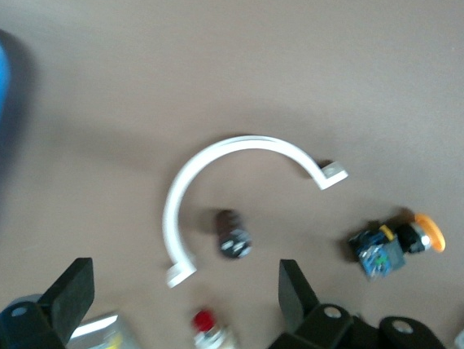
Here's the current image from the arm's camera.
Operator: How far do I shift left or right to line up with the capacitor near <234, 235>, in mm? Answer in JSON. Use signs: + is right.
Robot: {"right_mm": 34}
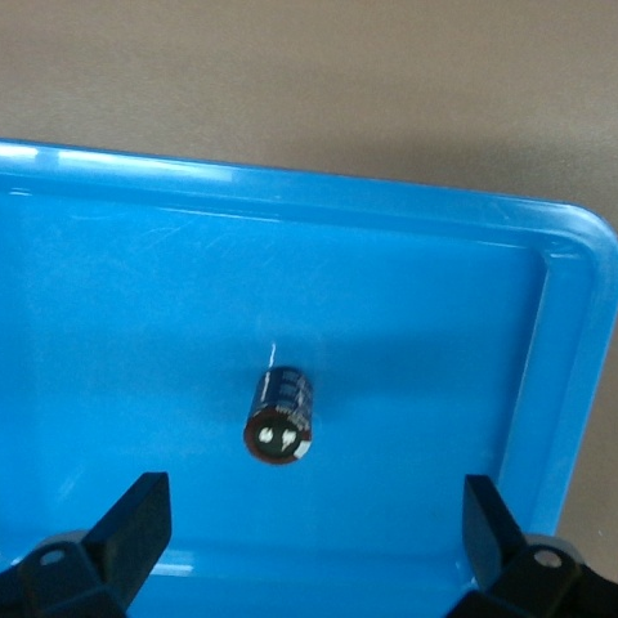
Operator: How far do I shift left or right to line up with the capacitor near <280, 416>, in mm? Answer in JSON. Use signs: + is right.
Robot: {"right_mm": -20}
